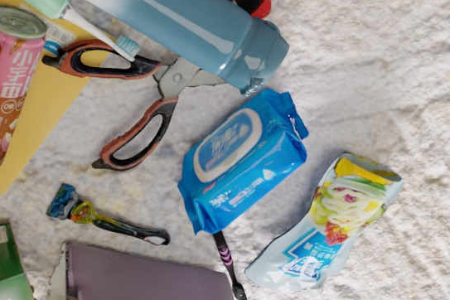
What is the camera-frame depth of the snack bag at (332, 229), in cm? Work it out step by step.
Opposite edges: (379, 163), (275, 289)
True size parallel to the image plane ≈ 18.4 cm
Apparent size = √((379 - 275)² + (289 - 163)²) = 163 px
Focal length ≈ 760 px
Distance from the camera = focal length · true size / apparent size = 760 · 18.4 / 163 = 85.8 cm
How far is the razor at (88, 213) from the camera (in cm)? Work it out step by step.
Opposite edges: (53, 198), (169, 237)
True size parallel to the image plane ≈ 13.1 cm
Apparent size = √((169 - 53)² + (237 - 198)²) = 122 px
Distance from the camera = focal length · true size / apparent size = 760 · 13.1 / 122 = 81.6 cm
